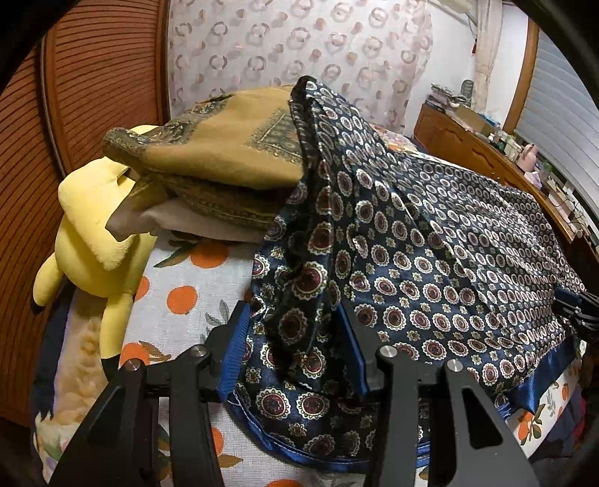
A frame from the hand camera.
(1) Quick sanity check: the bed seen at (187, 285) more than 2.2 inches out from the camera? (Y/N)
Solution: Y.
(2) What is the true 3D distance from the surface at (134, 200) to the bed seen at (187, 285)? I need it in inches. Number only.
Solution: 2.9
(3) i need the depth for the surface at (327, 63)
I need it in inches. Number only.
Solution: 59.3
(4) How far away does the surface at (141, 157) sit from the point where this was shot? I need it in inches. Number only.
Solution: 4.8
